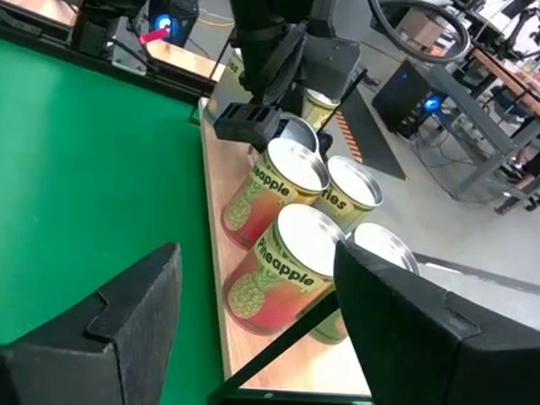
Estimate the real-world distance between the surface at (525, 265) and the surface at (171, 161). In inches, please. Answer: 112.1 inches
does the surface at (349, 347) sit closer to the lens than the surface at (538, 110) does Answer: Yes
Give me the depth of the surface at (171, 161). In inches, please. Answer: 19.9 inches
